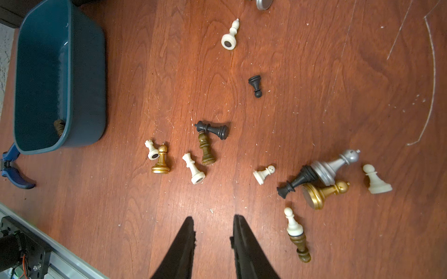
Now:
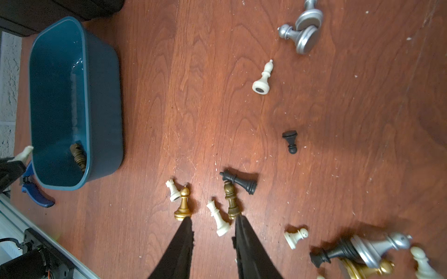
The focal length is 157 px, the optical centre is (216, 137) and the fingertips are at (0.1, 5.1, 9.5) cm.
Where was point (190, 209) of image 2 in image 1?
[168, 165]
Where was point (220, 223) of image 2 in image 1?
[195, 171]
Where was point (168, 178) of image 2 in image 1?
[147, 139]
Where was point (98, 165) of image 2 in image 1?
[78, 128]
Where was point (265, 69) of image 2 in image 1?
[232, 26]
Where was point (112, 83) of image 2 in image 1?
[97, 54]
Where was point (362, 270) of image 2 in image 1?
[321, 191]
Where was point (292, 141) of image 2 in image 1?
[256, 85]
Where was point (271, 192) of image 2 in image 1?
[242, 138]
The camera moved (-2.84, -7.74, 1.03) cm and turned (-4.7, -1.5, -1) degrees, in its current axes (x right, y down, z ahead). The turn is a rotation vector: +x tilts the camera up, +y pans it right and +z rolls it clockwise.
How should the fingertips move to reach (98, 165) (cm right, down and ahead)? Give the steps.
Same point in image 1: (78, 128)
Lens distortion: small
Without the rotation = (78, 128) rotated by (4.7, 1.5, 1) degrees = (84, 113)
Disparity in y = 113 - 165 = -52 px
Pixels from centre = 113 - 137 = -24 px
Depth = (focal length * move down - pixels from centre * move ahead) / disparity = (157 * (-7.74) - (-24) * 1.03) / (-52) = (-1215.18 - (-24.72)) / (-52) = -1190.46 / (-52) = 22.9 cm
Right of the camera: about -17.2 cm
Down from the camera: about 3.9 cm
From the fingertips = (right, down, depth) - fingertips = (-17.2, 3.9, 22.9) - (0.1, 5.1, 9.5) = (-17.3, -1.2, 13.4) cm
Between the fingers? no
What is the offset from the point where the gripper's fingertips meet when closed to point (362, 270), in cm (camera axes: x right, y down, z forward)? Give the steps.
Same point in image 1: (321, 191)
Lens distortion: small
Without the rotation = (321, 191) rotated by (4.7, 1.5, 1) degrees = (323, 180)
Disparity in y = 180 - 270 = -90 px
Pixels from centre = 180 - 137 = 43 px
Depth = (focal length * move down - pixels from centre * move ahead) / disparity = (157 * (-7.74) - 43 * 1.03) / (-90) = (-1215.18 - 44.29) / (-90) = -1259.47 / (-90) = 14.0 cm
Right of the camera: about 13.1 cm
Down from the camera: about 11.1 cm
From the fingertips = (right, down, depth) - fingertips = (13.1, 11.1, 14.0) - (0.1, 5.1, 9.5) = (13.0, 6.0, 4.5) cm
Between the fingers? no
